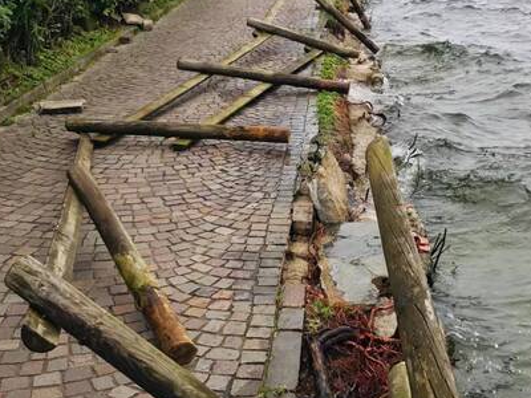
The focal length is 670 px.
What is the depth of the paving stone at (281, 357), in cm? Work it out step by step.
Edge pixels: (288, 331), (280, 389)
True span ≈ 36.9 cm
Span in the image = √((288 − 280)² + (389 − 331)²) = 59 px
Distance = focal length × true span ÷ span in the image = 670 × 36.9 ÷ 59 = 419.0 cm
